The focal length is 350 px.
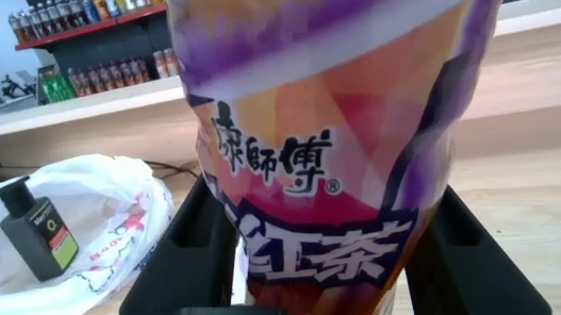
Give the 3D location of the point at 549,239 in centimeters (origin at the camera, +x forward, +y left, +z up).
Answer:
(32.6, -25.9, -8.0)

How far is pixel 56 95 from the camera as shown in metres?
2.259

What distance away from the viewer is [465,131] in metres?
0.543

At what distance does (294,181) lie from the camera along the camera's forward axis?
0.214 feet

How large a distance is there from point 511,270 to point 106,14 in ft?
7.940

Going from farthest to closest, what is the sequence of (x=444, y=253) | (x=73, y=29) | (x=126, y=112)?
(x=73, y=29), (x=126, y=112), (x=444, y=253)

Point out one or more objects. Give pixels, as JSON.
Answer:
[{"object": "bag", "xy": [110, 268]}]

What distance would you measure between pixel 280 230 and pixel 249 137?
0.070ft

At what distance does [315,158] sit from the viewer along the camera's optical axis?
62 millimetres

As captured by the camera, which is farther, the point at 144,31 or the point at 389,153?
the point at 144,31

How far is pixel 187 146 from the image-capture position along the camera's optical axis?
744 mm

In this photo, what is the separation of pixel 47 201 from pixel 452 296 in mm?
563

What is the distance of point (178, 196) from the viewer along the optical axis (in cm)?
61.7

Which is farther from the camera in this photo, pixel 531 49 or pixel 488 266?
pixel 531 49

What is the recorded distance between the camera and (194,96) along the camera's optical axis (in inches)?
2.59

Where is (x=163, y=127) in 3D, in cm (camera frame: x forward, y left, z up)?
(73.5, 24.5, 6.4)

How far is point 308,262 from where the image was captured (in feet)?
0.251
